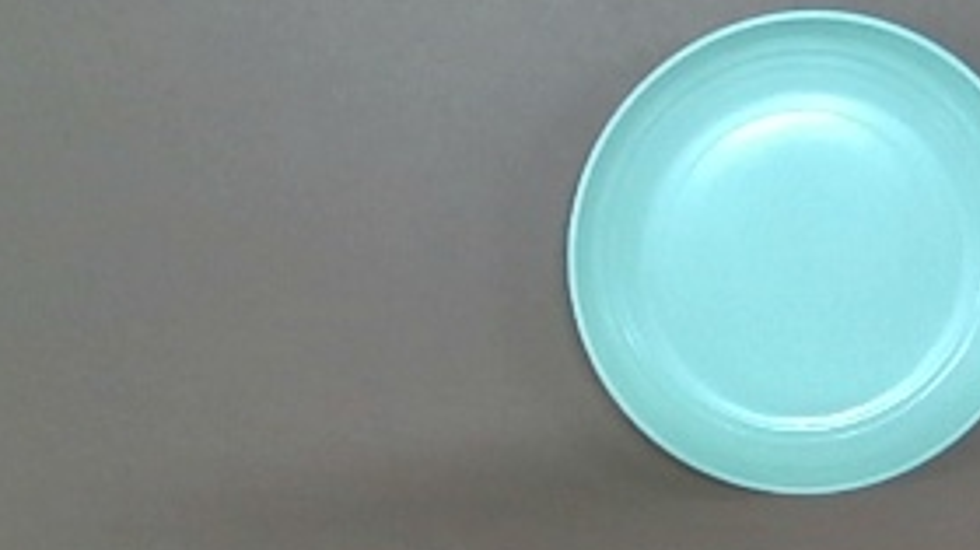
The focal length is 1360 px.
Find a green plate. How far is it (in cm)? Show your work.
Pixel: (810, 215)
Edges: (637, 424), (979, 82)
Apparent size = √((979 - 637)² + (424 - 82)²) = 484 px
Actual size ≈ 19.6 cm
Depth = focal length × actual size / apparent size = 1360 × 19.6 / 484 = 55.1 cm
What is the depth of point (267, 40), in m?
0.558
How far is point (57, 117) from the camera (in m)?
0.561
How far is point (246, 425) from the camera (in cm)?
58.5
